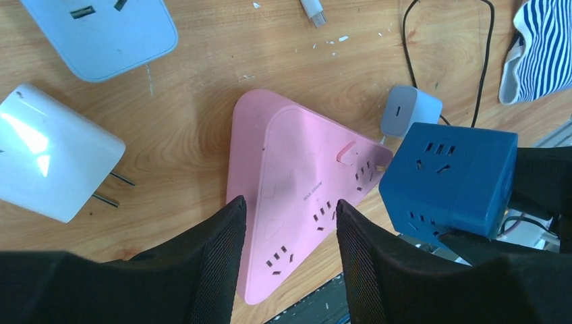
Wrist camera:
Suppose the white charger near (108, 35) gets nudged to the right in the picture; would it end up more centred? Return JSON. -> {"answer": "yes"}
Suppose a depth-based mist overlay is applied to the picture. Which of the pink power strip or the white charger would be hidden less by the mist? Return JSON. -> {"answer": "the white charger"}
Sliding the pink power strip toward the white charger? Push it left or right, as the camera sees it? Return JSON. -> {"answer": "left"}
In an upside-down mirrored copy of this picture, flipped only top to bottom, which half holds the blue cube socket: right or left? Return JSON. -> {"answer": "right"}
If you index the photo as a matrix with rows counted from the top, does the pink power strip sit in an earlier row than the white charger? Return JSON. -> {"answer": "no"}
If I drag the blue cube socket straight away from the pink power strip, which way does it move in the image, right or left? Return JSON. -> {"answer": "right"}
